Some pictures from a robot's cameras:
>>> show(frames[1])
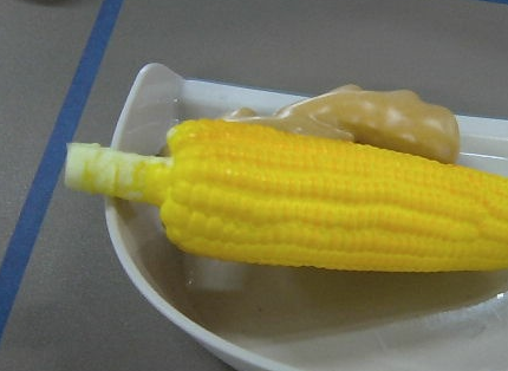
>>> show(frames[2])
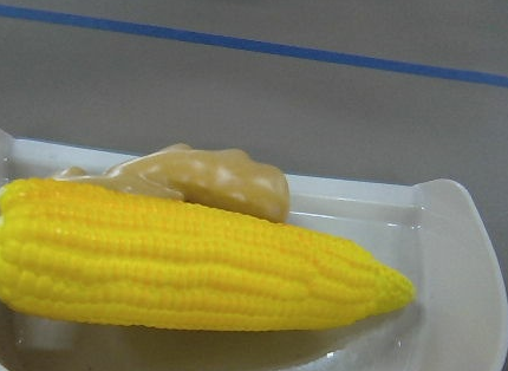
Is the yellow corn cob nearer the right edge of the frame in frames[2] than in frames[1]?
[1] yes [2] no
2
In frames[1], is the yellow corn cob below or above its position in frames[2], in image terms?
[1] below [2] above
2
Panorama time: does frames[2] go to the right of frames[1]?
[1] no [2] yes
2
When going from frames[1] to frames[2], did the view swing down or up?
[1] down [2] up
2
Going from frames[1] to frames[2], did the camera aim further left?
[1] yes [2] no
2
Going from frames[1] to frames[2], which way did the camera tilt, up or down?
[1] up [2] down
1
